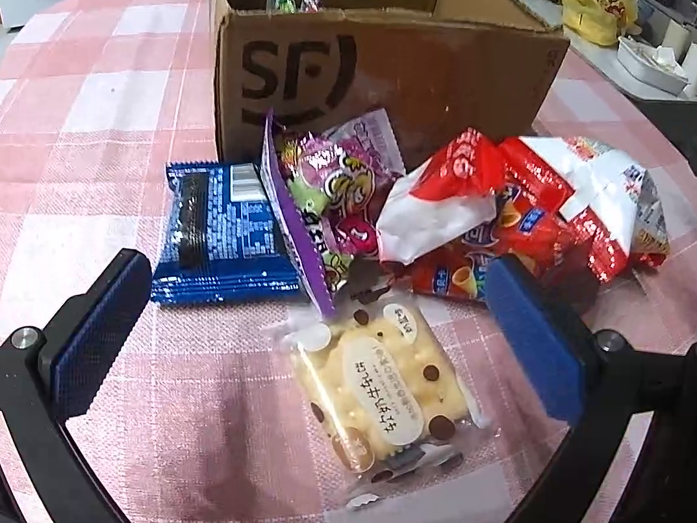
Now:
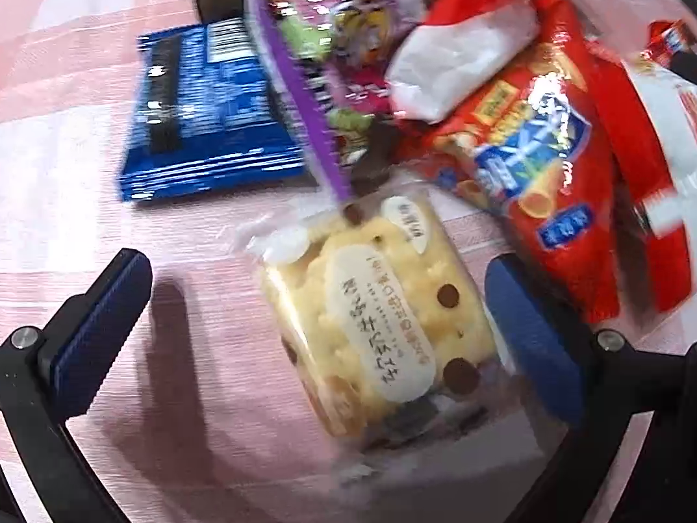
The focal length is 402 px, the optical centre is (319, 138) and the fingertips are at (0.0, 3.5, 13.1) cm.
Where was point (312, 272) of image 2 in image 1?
[333, 357]
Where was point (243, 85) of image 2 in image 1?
[256, 223]
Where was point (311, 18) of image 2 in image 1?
[312, 180]
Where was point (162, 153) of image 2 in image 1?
[188, 268]
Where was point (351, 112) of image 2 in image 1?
[338, 253]
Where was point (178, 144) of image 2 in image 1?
[203, 263]
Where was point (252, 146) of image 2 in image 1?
[262, 271]
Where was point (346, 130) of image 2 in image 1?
[334, 266]
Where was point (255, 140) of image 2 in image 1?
[265, 267]
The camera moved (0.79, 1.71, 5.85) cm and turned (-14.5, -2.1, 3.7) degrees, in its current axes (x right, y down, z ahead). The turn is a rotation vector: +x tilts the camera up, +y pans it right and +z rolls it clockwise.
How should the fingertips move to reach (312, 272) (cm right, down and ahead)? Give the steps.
Match in image 1: (333, 357)
Lens distortion: too large to triangulate
Depth ≈ 12.8 cm
Right of the camera = (x - centre x) · depth / focal length = (312 - 319) · 12.8 / 402 = -0.2 cm
Down from the camera = (y - centre y) · depth / focal length = (272 - 138) · 12.8 / 402 = 4.3 cm
From the fingertips = (right, down, depth) - fingertips = (-0.2, 4.3, 12.8) - (0.0, 3.5, 13.1) = (-0.2, 0.8, -0.3) cm
Between the fingers? yes
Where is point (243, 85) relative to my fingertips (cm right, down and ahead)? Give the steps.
Match in image 1: (256, 223)
Lens distortion: too large to triangulate
Depth ≈ 18.4 cm
Right of the camera = (x - centre x) · depth / focal length = (243 - 319) · 18.4 / 402 = -3.5 cm
Down from the camera = (y - centre y) · depth / focal length = (85 - 138) · 18.4 / 402 = -2.4 cm
From the fingertips = (right, down, depth) - fingertips = (-3.5, -2.4, 18.4) - (0.0, 3.5, 13.1) = (-3.5, -5.9, 5.3) cm
Between the fingers? no
